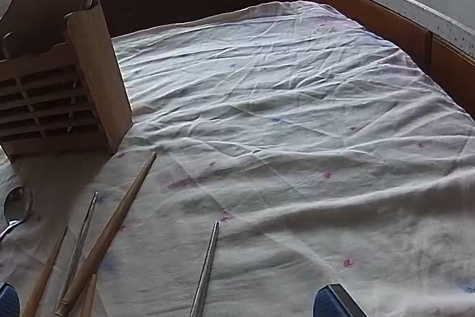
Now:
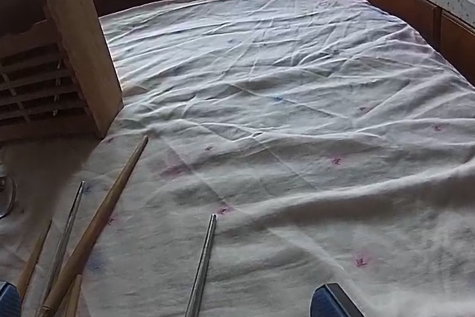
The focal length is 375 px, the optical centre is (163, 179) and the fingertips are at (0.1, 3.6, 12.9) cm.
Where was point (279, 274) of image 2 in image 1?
[276, 272]
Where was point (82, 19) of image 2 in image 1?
[97, 43]
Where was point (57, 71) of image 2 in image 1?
[72, 90]
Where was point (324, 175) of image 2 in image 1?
[317, 188]
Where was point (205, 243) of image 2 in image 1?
[209, 246]
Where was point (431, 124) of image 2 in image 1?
[415, 141]
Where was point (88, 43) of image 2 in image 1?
[102, 65]
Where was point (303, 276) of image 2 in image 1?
[296, 274]
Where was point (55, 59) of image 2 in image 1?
[71, 79]
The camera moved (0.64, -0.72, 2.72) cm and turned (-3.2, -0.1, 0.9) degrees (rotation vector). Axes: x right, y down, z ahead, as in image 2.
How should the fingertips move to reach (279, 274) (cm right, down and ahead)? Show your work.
Same point in image 1: (276, 272)
Lens distortion: small
Without the rotation = (276, 272) rotated by (3.2, 0.1, -0.9) degrees = (277, 248)
Parallax in y = 248 - 274 = -26 px
Pixels from centre = 248 - 179 = 69 px
Depth = (focal length * move down - pixels from centre * move ahead) / parallax = (375 * (-0.72) - 69 * 2.72) / (-26) = (-270 - 187.68) / (-26) = -457.68 / (-26) = 17.6 cm
Right of the camera: about 5.8 cm
Down from the camera: about 4.7 cm
From the fingertips = (right, down, depth) - fingertips = (5.8, 4.7, 17.6) - (0.1, 3.6, 12.9) = (5.7, 1.1, 4.7) cm
Between the fingers? no
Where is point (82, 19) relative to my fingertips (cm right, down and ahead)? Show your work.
Same point in image 1: (97, 43)
Lens distortion: too large to triangulate
Estimated depth: about 29.5 cm
Right of the camera: about -7.0 cm
Down from the camera: about -13.7 cm
From the fingertips = (right, down, depth) - fingertips = (-7.0, -13.7, 29.5) - (0.1, 3.6, 12.9) = (-7.1, -17.3, 16.6) cm
Between the fingers? no
